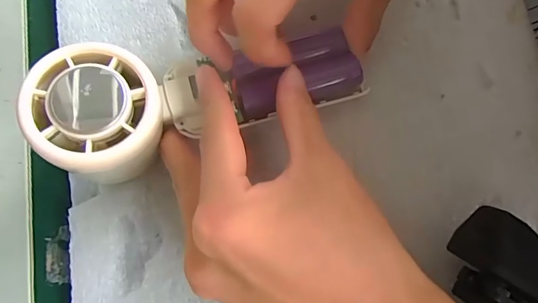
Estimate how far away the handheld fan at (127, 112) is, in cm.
19.1
